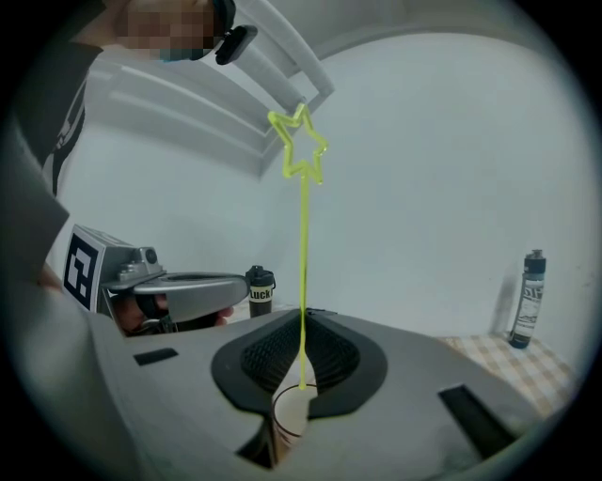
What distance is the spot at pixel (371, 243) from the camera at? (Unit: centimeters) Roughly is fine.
around 44 centimeters
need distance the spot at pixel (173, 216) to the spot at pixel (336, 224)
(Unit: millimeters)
around 681 millimeters
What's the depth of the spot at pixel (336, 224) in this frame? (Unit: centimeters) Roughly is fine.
around 52 centimeters
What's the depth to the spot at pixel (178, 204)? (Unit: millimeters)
around 496 millimeters
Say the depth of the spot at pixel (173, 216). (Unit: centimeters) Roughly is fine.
around 48 centimeters
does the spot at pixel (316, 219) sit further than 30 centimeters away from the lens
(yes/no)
yes
